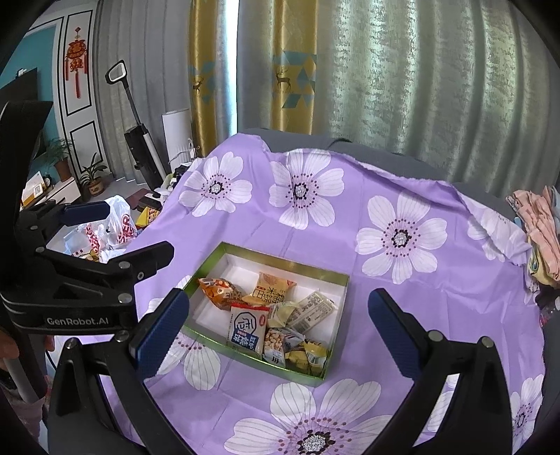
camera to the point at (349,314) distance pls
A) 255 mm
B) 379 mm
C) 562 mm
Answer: B
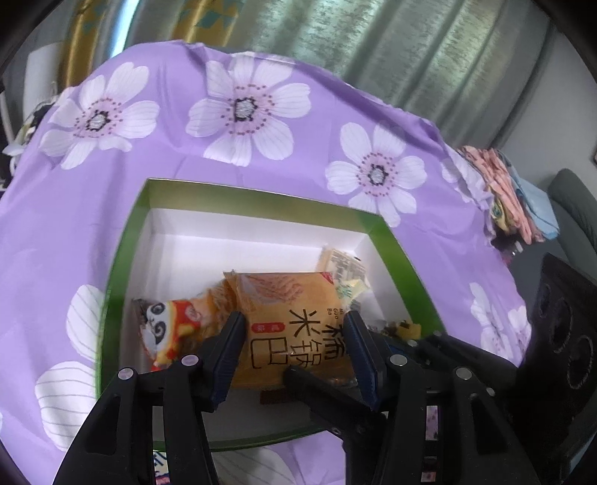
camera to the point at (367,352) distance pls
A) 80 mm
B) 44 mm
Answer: A
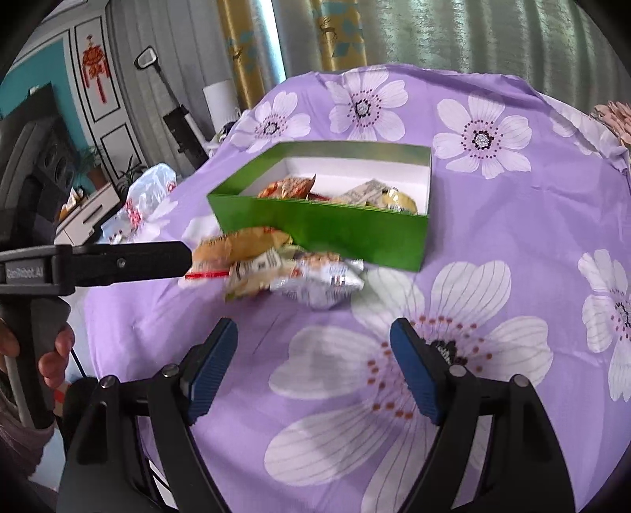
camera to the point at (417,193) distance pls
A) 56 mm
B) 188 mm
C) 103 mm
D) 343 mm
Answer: D
